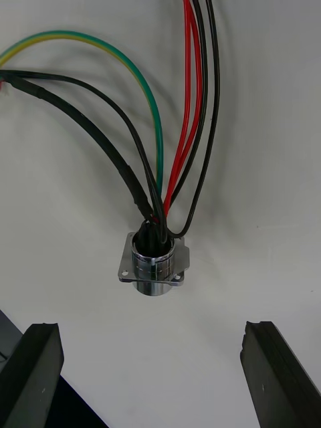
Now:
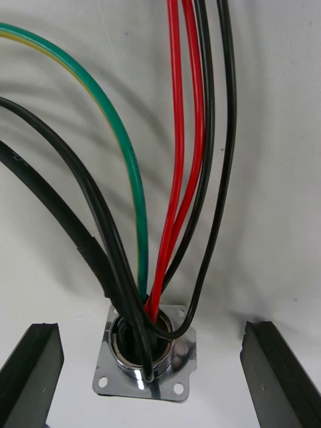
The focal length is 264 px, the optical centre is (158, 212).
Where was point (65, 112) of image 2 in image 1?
[112, 92]
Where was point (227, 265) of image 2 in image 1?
[212, 201]
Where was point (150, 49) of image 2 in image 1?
[170, 56]
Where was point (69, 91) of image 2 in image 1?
[116, 79]
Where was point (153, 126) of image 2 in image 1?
[169, 103]
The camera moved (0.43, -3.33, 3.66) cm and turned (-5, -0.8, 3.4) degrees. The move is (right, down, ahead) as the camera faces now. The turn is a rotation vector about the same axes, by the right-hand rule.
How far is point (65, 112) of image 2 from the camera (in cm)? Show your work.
In image 1: (112, 92)
Lens distortion: small
Corrected for the turn = (112, 92) rotated by (5, 0.8, -3.4) degrees = (106, 66)
Parallax in y = 66 − 112 = -46 px
Pixels from centre = 66 − 212 = -146 px
Depth = (focal length × move down − pixels from centre × move ahead) / parallax = (264 × (-3.33) − (-146) × 3.66) / (-46) = (-879.12 − (-534.36)) / (-46) = -344.76 / (-46) = 7.5 cm
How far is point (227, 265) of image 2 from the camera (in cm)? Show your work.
In image 1: (212, 201)
Lens distortion: small
Corrected for the turn = (212, 201) rotated by (5, 0.8, -3.4) degrees = (215, 174)
Parallax in y = 174 − 265 = -91 px
Pixels from centre = 174 − 212 = -38 px
Depth = (focal length × move down − pixels from centre × move ahead) / parallax = (264 × (-3.33) − (-38) × 3.66) / (-91) = (-879.12 − (-139.08)) / (-91) = -740.04 / (-91) = 8.1 cm
